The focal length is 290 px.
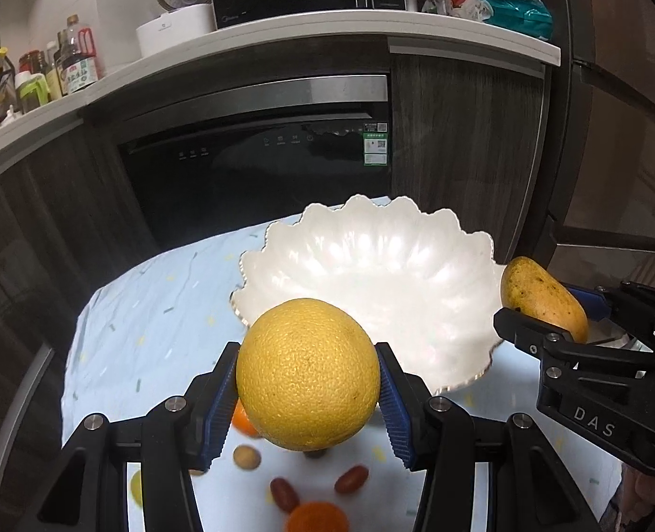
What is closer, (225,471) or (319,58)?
(225,471)

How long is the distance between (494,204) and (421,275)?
35.0 cm

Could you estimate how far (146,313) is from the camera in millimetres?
332

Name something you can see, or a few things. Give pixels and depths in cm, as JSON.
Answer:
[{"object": "dishwasher", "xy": [263, 164], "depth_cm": 53.9}, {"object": "tangerine", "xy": [317, 525], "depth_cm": 13.6}, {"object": "white scalloped bowl", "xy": [387, 265], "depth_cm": 36.9}, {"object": "crowded white counter", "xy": [235, 40], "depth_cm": 35.3}, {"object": "mango", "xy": [543, 297], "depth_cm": 13.1}, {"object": "pale blue tablecloth", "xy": [143, 321], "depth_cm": 32.3}]

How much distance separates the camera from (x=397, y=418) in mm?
75

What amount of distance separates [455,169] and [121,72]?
2.242ft

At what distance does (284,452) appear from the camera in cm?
20.9

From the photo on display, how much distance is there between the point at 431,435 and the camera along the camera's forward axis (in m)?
0.06

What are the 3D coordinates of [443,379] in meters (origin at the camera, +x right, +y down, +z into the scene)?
(0.103, 0.099, 0.229)

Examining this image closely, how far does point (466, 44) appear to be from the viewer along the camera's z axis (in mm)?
349

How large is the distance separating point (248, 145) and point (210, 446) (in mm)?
543

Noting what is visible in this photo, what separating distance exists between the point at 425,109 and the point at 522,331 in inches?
17.71

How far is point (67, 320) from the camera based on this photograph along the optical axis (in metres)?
0.41

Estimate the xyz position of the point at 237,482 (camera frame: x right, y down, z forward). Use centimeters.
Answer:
(-7.1, 18.0, 18.6)

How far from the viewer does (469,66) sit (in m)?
0.38

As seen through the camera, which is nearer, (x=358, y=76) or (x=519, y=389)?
(x=519, y=389)

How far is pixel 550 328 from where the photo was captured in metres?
0.11

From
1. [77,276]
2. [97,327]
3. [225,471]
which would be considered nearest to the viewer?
[225,471]
